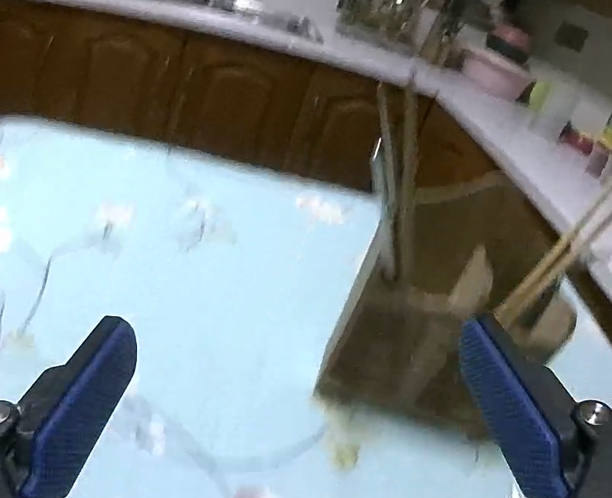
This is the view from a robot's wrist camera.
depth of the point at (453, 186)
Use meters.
1.062m.
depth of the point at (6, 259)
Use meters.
0.323m.
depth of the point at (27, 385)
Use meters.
0.252m.
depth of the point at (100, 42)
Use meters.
1.054m.
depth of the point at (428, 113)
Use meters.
1.252m.
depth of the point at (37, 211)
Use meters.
0.381m.
